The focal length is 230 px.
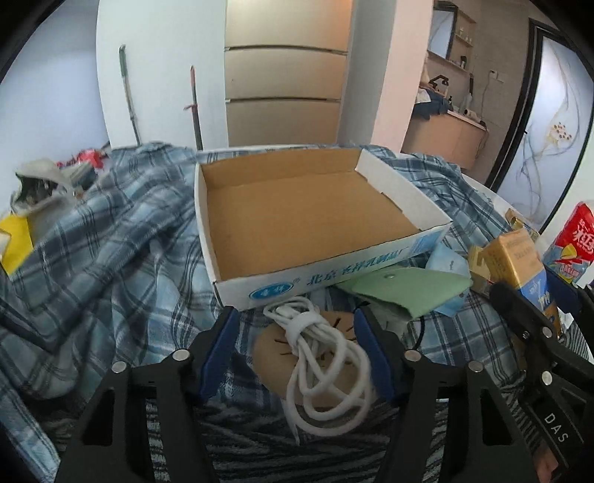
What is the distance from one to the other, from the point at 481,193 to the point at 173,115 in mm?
1608

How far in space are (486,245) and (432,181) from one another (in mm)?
145

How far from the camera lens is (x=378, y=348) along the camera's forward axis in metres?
0.08

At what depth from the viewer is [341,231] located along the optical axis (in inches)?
9.30

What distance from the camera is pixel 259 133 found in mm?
931

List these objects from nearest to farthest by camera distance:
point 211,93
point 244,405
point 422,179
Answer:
point 244,405
point 422,179
point 211,93

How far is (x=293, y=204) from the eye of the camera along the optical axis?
0.26m

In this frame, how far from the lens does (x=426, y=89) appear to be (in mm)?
942

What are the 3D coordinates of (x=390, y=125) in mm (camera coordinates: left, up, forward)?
(-533, 712, 1082)

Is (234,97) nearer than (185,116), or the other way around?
(234,97)

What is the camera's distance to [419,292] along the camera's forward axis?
0.398 feet

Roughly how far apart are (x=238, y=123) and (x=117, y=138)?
1.06m

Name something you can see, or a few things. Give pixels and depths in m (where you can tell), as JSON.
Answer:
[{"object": "tan round cushion", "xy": [281, 356], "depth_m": 0.115}, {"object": "empty cardboard tray", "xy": [297, 286], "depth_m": 0.161}, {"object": "coiled white cable", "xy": [336, 366]}, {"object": "blue plaid shirt", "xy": [111, 237], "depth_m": 0.178}]

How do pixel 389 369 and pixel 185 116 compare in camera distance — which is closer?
pixel 389 369

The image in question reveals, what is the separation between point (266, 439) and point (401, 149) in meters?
1.63

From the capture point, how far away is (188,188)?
0.26 m

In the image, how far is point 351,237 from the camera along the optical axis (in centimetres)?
23.2

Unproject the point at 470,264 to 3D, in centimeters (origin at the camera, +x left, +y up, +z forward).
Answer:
(-18.5, -1.5, 19.1)
